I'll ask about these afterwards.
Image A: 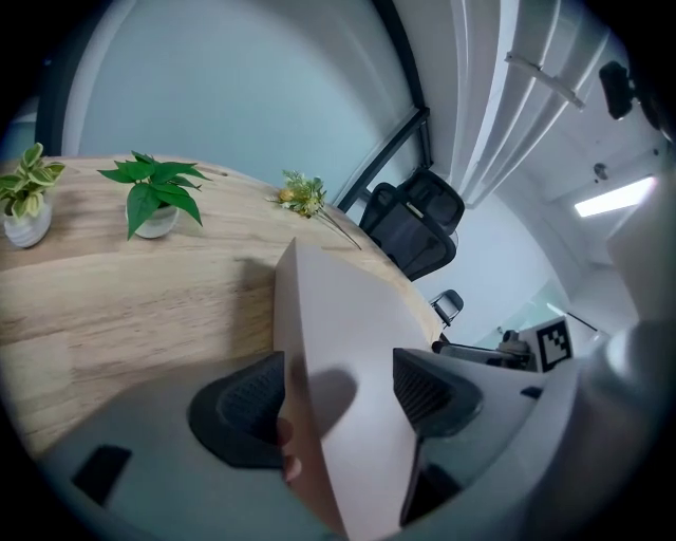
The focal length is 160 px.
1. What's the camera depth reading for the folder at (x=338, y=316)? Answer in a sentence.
It's about 123 millimetres away.
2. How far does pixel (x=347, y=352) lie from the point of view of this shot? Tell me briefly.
114 millimetres.
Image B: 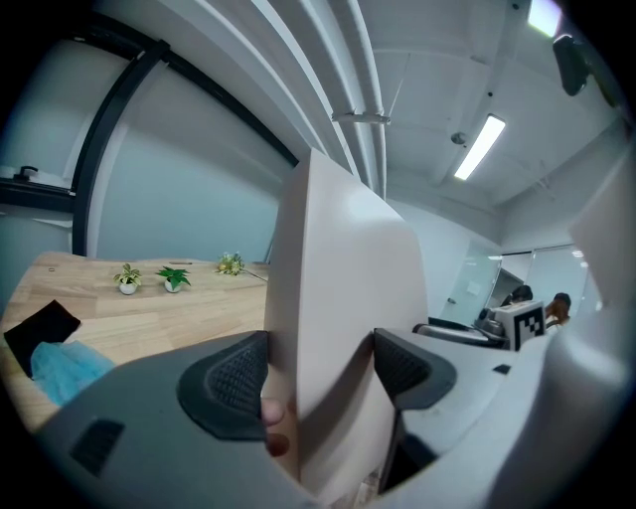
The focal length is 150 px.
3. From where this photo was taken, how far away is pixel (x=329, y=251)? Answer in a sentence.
I'd estimate 87 millimetres.
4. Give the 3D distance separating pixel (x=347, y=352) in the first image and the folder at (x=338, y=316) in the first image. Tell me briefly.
Close to 29 millimetres.
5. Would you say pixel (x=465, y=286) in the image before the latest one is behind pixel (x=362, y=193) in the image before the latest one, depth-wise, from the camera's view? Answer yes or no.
Yes
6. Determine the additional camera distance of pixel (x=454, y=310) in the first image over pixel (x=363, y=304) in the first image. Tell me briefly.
2194 millimetres farther.
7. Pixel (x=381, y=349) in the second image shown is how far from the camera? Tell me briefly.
76 millimetres, roughly.
